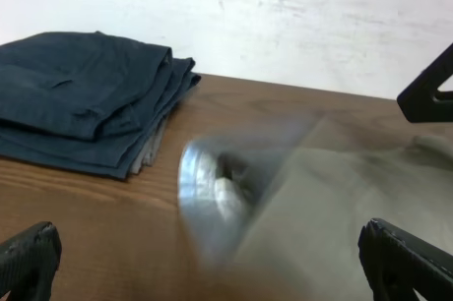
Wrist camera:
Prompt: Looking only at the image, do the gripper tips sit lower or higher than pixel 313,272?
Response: Higher.

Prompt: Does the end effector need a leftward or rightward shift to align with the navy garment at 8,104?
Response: Left.

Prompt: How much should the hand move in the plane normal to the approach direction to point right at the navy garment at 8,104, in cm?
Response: 22.1 centimetres to the left, 6.1 centimetres down.

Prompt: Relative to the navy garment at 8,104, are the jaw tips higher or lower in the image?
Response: Lower.

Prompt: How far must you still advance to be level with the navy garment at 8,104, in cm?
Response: 24.9 centimetres.

